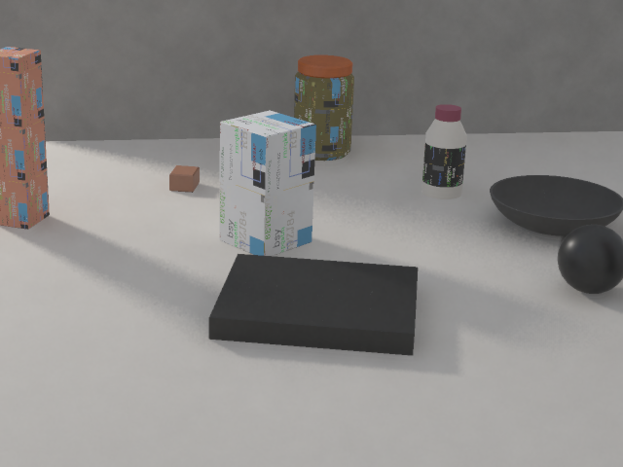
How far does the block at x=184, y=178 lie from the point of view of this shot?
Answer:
131 cm.
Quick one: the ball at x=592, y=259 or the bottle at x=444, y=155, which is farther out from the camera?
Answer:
The bottle.
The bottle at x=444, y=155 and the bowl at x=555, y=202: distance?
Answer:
14 cm.
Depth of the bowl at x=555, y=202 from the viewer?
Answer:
129 cm.
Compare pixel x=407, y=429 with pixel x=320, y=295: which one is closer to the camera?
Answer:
Pixel x=407, y=429.
